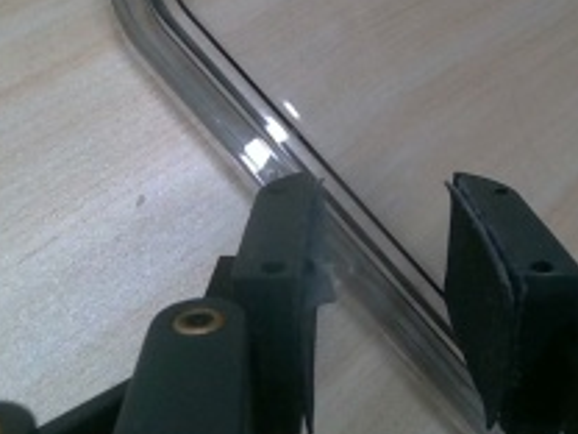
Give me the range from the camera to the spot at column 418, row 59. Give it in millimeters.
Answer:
141 mm
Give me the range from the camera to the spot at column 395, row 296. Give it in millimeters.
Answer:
117 mm
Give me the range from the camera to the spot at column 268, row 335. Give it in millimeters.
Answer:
68 mm
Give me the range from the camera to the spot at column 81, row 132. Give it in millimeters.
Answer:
114 mm
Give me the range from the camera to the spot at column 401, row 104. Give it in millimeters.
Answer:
135 mm
